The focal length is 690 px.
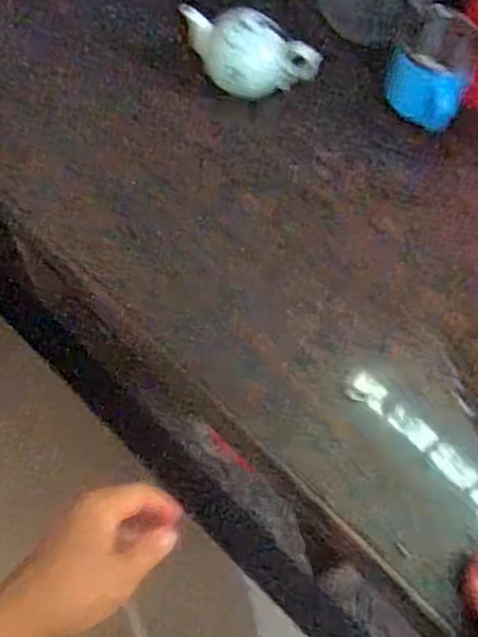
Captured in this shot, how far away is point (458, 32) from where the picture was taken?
71.0 cm

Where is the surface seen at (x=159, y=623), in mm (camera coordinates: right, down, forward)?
(-149, 574, 1243)

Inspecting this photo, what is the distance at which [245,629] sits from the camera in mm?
1249

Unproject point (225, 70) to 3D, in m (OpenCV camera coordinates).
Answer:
(-0.016, -0.256, 0.735)

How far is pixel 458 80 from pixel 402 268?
0.197 meters

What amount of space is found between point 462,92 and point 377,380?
303 mm

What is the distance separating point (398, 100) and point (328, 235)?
15.9cm

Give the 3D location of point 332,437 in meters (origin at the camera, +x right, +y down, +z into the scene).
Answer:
(0.085, 0.110, 0.626)

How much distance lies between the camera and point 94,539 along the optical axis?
0.407 m

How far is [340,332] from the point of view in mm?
691

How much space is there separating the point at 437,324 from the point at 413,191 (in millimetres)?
154

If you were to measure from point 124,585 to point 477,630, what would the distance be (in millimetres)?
302

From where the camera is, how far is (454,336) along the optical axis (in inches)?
26.70

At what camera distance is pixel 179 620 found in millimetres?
1248

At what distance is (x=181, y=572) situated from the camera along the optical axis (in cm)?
128.9

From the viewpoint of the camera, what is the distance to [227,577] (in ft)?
4.247

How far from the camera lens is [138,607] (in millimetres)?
1249

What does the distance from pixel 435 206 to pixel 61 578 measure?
1.762 feet
